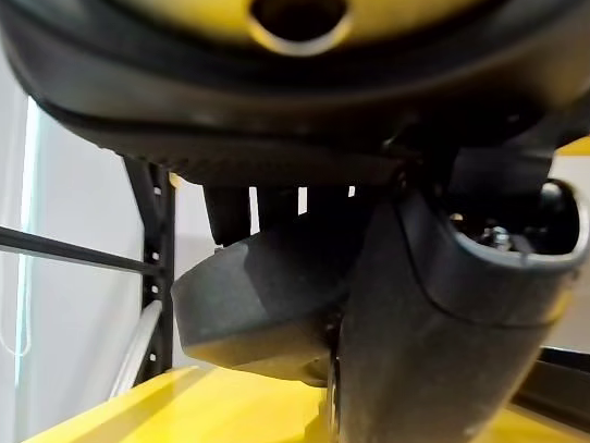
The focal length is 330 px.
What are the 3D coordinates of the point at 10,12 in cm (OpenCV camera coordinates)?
(-3.8, -2.8, 4.6)

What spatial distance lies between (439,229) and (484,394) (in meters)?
0.037

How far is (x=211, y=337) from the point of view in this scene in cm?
10.1

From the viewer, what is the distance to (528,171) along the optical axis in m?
0.060

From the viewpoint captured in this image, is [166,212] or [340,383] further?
[166,212]

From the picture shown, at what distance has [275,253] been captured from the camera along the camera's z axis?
96 millimetres

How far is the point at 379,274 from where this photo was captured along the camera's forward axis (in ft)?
0.220

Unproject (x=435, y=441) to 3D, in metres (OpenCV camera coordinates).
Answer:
(0.033, 0.051, 0.072)

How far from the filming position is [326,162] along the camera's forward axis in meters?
0.066

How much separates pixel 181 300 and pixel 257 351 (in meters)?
0.035

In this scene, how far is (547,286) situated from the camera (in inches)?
2.04

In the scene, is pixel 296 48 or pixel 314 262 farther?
pixel 314 262

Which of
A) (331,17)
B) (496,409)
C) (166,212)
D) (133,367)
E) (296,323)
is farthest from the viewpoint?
(166,212)

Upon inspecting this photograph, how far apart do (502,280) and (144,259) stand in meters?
0.627

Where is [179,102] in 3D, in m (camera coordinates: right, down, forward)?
(-0.018, -0.018, 0.054)

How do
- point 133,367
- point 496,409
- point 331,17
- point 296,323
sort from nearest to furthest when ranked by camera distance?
point 331,17 < point 496,409 < point 296,323 < point 133,367

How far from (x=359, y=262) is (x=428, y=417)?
0.122 feet

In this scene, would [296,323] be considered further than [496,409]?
Yes

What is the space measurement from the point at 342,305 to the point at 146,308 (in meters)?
0.572

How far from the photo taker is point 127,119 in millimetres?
59

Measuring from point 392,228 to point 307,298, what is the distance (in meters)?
0.034

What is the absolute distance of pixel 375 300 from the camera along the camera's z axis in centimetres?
6.9

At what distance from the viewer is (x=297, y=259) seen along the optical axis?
91 millimetres
